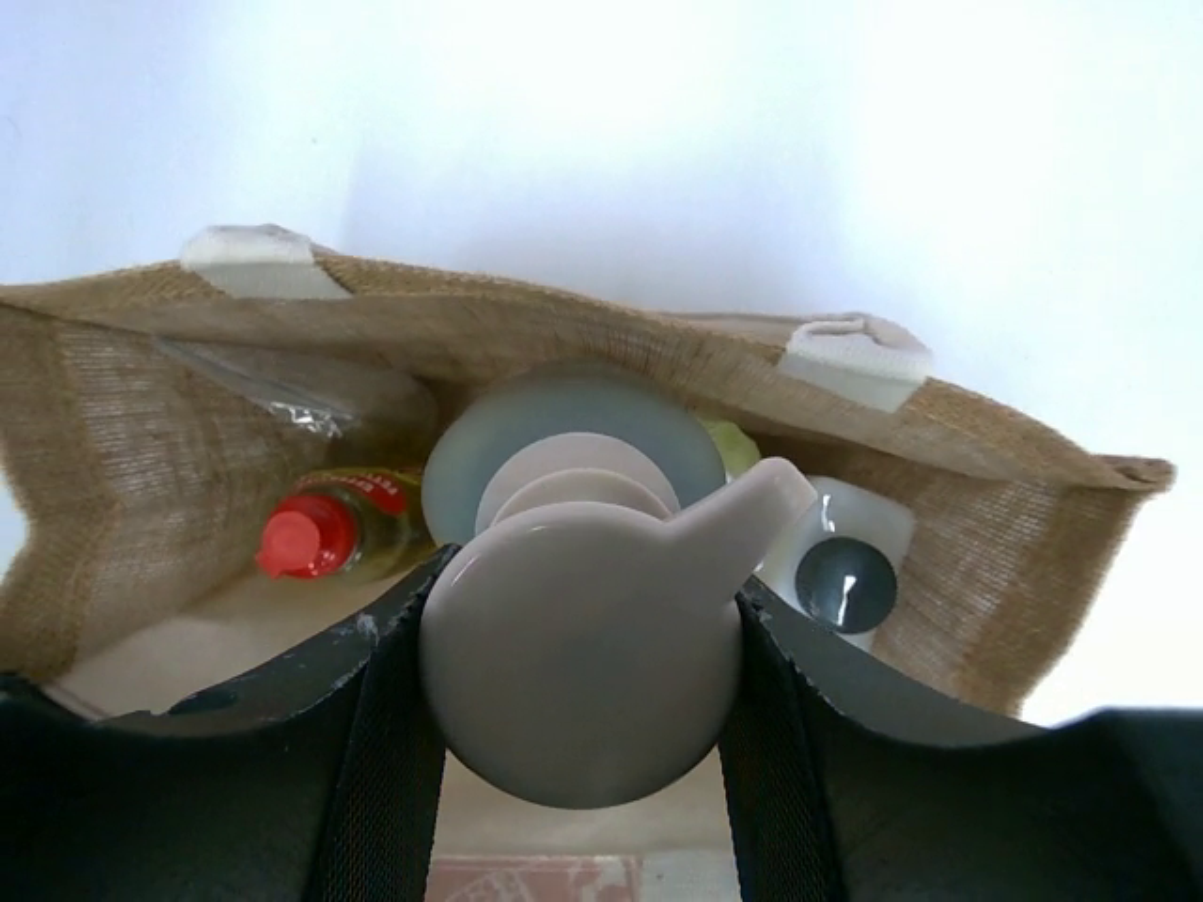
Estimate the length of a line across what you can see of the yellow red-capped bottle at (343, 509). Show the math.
Actual span ~ 4.1 cm
Edges: (343, 468), (343, 577)
Span in the image = 577 - 468 = 109 px
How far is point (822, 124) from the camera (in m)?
0.448
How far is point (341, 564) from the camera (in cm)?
26.2
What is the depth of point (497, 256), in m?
0.447
